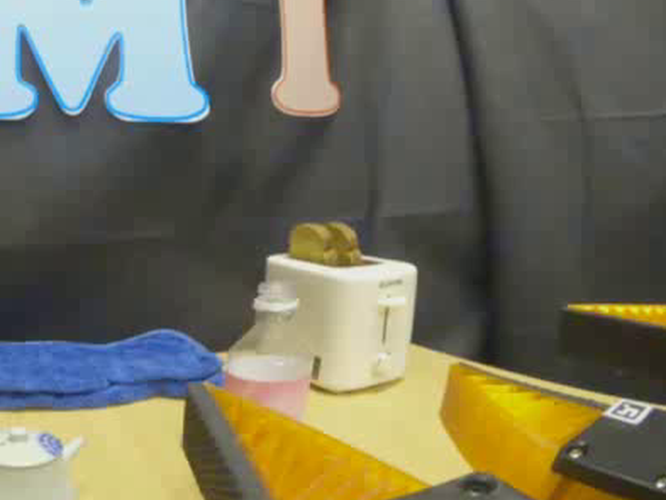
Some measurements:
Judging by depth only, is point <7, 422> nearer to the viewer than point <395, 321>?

Yes.

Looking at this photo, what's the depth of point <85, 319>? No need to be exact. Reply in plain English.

The depth of point <85, 319> is 28 in.

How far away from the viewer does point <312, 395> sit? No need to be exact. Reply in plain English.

From the viewpoint of this photo, point <312, 395> is 27 in away.

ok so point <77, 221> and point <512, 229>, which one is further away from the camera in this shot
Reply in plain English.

Given point <77, 221> and point <512, 229>, the farther one from the lens is point <512, 229>.

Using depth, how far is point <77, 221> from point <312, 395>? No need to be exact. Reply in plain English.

Taking depth into account, point <77, 221> and point <312, 395> are 16 in apart.

